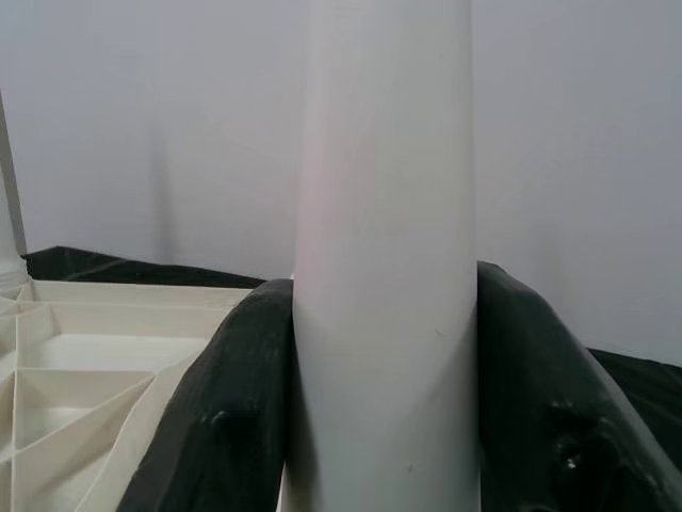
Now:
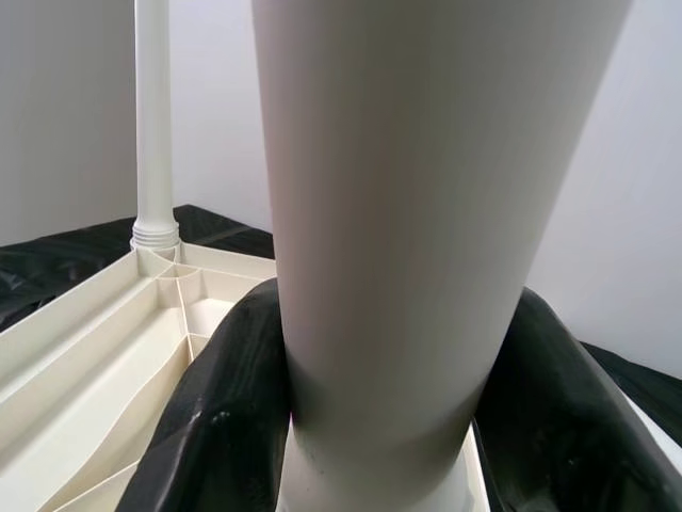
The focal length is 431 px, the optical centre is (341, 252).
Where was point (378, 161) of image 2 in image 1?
out of view
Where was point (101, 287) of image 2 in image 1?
out of view
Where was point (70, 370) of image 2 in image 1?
out of view
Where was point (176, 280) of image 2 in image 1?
[15, 317]
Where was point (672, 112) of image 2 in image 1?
[485, 106]
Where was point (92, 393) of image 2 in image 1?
out of view
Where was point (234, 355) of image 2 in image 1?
on the gripper
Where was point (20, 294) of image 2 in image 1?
out of view
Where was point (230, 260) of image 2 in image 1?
[87, 291]
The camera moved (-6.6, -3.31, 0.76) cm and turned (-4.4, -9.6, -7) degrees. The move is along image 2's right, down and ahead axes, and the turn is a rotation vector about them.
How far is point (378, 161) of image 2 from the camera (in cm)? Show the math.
Match in image 1: out of view, so can't triangulate
Depth by eye ≈ 5.3 cm
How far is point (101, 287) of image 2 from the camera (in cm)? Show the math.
Match in image 1: out of view, so can't triangulate
Depth by eye ≈ 41.1 cm
